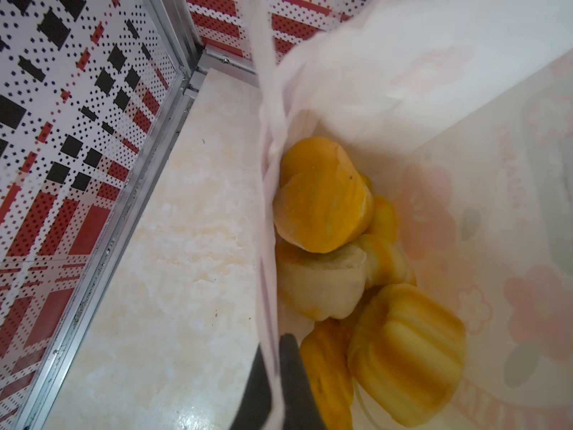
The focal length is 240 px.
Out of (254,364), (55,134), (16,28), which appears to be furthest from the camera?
(55,134)

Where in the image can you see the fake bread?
(322, 201)

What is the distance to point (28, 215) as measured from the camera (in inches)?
9.43

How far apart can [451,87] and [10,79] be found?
0.316m

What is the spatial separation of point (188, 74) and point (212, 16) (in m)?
0.090

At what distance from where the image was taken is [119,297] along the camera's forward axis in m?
0.303

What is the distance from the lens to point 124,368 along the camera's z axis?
0.293 m

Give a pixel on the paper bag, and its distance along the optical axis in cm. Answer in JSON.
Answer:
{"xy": [449, 93], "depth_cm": 12.1}

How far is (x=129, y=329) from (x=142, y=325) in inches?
0.65

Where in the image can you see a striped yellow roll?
(408,354)

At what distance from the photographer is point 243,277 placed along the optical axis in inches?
12.51

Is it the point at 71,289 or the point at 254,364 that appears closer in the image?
the point at 254,364

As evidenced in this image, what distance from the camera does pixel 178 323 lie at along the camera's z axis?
0.305m

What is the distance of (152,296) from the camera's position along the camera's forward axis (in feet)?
1.005

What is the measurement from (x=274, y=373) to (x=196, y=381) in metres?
0.290

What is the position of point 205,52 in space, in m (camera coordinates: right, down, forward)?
(-0.130, -0.244, 0.379)

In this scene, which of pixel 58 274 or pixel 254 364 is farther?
pixel 58 274

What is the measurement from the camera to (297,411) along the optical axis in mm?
62

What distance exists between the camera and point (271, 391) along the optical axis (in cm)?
6.8

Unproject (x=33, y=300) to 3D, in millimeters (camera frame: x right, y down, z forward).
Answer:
(-309, 98, 281)
